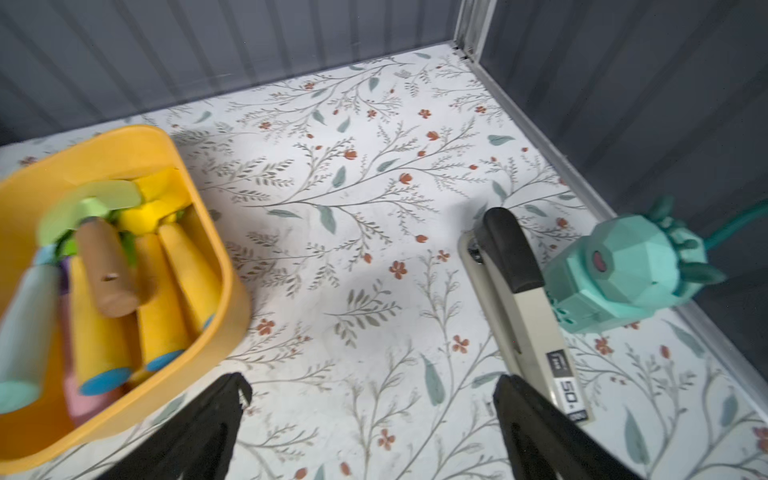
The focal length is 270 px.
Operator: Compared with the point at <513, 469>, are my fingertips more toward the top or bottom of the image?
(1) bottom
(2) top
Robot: 2
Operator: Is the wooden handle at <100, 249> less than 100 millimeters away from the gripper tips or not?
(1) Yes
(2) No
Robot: 2
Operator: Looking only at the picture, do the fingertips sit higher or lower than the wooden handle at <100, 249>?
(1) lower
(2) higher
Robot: 1
